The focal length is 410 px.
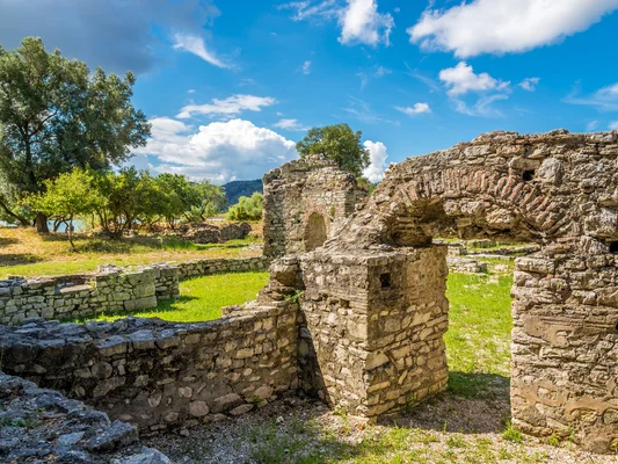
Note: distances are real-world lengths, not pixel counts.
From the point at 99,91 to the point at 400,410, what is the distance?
33.5 metres

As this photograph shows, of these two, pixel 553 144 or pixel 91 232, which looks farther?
pixel 91 232

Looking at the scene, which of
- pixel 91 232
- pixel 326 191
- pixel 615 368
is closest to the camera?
pixel 615 368

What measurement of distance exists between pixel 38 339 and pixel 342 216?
13.7 m

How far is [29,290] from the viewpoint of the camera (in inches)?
468

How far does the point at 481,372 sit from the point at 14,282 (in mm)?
12498

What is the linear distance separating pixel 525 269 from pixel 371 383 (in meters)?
2.69

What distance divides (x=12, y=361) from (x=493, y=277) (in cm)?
1624

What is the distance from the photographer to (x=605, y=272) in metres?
4.95

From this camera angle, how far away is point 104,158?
108 feet

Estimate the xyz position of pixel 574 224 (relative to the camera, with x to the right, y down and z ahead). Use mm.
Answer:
(3335, -94, 5075)

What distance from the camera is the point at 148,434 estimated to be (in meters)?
5.68

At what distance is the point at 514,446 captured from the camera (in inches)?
209

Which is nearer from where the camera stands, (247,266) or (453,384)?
(453,384)

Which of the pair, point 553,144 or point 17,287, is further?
point 17,287

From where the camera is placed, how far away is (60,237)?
91.5 feet

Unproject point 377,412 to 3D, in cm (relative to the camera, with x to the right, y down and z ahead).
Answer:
(103, 271, 617)

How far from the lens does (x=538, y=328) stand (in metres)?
5.33

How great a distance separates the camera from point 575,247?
5.09 meters

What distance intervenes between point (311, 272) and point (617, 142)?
459 cm

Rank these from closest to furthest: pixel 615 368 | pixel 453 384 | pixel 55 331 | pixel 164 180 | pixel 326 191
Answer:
pixel 615 368 → pixel 55 331 → pixel 453 384 → pixel 326 191 → pixel 164 180

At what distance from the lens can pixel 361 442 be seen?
545 centimetres

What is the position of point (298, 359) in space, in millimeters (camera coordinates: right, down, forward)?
(-176, 2209, 7202)
